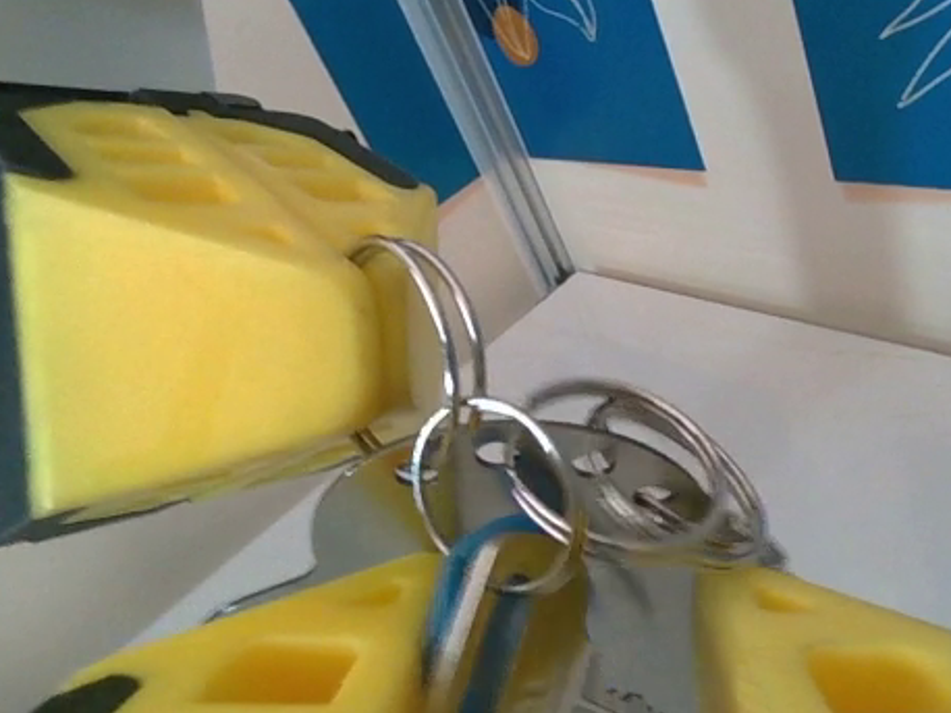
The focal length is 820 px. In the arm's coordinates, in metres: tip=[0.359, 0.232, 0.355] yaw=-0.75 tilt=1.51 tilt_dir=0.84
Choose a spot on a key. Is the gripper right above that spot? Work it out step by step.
Key: pixel (474, 616)
Where the gripper would land: (578, 593)
Offset right in the picture ≈ -0.005 m
Offset up in the picture ≈ -0.013 m
Picture right, in the arm's axes = (cos(yaw), sin(yaw)) = (cos(-0.75), sin(-0.75)) = (0.732, -0.682)
Picture up, in the arm's axes = (-sin(yaw), cos(yaw)) = (0.682, 0.732)
Move = offset right × picture right + offset up × picture up = -0.005 × (0.732, -0.682) + (-0.013) × (0.682, 0.732) = (-0.013, -0.006) m
Goal = tip + move = (0.359, 0.232) + (-0.013, -0.006) = (0.346, 0.226) m
Distance to move = √((-0.013)² + (-0.006)²) = 0.014 m
Lined up (within 0.02 m)? 0.014 < 0.02, so yes
